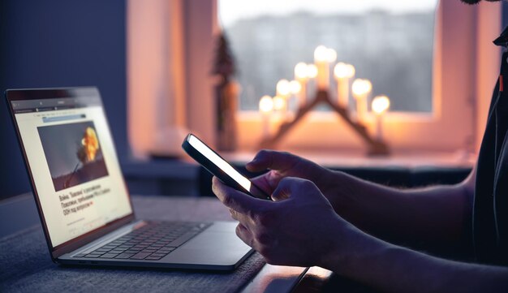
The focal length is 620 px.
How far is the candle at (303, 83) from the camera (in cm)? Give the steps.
Opposite edges: (300, 62), (304, 103)
Real size ~ 14.4 cm
Size in the image = sqrt((304 - 300)**2 + (103 - 62)**2) = 41 px
Depth = focal length * real size / size in the image = 620 * 14.4 / 41 = 217.8 cm
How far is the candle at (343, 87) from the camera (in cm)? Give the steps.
Opposite edges: (349, 63), (340, 105)
Real size ~ 14.4 cm
Size in the image = sqrt((349 - 340)**2 + (105 - 63)**2) = 43 px
Depth = focal length * real size / size in the image = 620 * 14.4 / 43 = 207.6 cm
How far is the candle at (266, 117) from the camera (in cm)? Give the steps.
Opposite edges: (266, 95), (266, 138)
Real size ~ 14.5 cm
Size in the image = 138 - 95 = 43 px
Depth = focal length * real size / size in the image = 620 * 14.5 / 43 = 209.1 cm
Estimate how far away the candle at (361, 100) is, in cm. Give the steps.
Opposite edges: (366, 79), (358, 120)
Real size ~ 14.3 cm
Size in the image = sqrt((366 - 358)**2 + (120 - 79)**2) = 42 px
Depth = focal length * real size / size in the image = 620 * 14.3 / 42 = 211.1 cm
